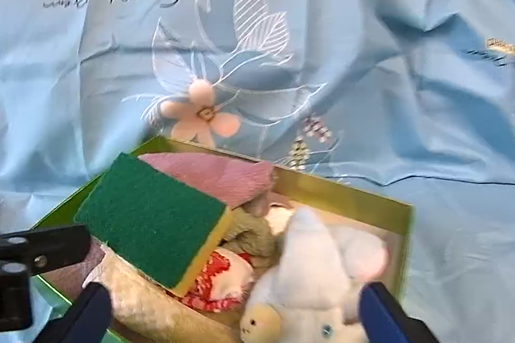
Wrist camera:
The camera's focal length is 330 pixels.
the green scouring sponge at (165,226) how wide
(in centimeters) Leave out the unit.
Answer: 5.9
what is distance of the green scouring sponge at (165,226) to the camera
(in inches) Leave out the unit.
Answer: 7.5
